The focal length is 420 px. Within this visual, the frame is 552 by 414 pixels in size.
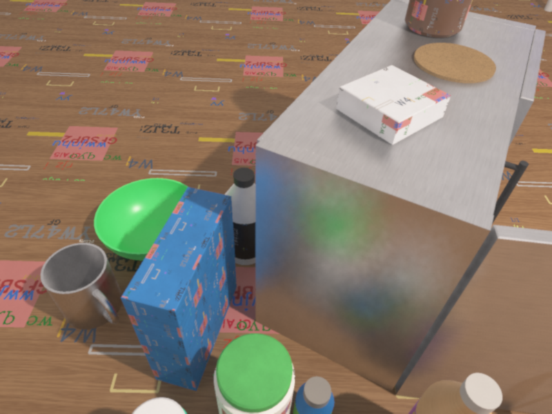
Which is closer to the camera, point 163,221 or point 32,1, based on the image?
point 163,221

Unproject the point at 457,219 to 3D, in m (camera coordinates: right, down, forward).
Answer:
(0.144, 0.010, 0.329)

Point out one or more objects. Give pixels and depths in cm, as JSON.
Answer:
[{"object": "box", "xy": [392, 103], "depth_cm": 39.5}, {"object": "jar", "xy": [254, 377], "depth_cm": 41.7}, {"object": "mug", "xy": [77, 274], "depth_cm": 62.7}, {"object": "bowl", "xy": [136, 215], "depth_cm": 74.4}]

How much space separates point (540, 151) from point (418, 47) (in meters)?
0.57

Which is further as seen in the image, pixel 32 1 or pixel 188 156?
pixel 32 1

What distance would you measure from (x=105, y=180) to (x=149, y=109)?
257 millimetres

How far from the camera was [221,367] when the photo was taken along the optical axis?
0.42 meters

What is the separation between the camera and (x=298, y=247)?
452mm

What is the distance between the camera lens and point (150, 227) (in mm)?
734

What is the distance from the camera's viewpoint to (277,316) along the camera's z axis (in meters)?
0.57

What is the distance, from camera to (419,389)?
20.74 inches

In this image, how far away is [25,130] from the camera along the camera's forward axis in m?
0.92

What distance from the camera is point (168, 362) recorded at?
1.636 feet

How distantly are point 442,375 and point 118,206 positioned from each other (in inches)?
22.22

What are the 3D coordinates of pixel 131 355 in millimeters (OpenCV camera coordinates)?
(-200, 205, 576)

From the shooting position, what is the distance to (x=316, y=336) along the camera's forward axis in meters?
0.56

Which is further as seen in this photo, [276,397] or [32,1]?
[32,1]

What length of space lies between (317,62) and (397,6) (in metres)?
0.57
